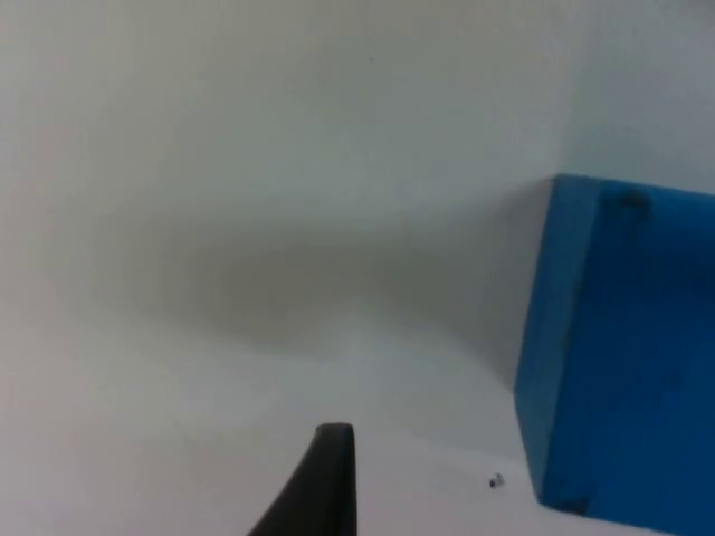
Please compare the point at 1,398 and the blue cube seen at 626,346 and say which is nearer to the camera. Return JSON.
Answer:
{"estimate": "blue cube seen at 626,346"}
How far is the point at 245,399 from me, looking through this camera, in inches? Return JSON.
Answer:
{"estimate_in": 6.7}
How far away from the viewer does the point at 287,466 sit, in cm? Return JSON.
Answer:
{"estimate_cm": 17.0}
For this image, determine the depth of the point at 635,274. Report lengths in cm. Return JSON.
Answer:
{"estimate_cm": 10.0}
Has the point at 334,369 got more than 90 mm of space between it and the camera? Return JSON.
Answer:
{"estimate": true}
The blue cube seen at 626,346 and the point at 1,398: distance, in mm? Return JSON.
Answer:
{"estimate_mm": 158}
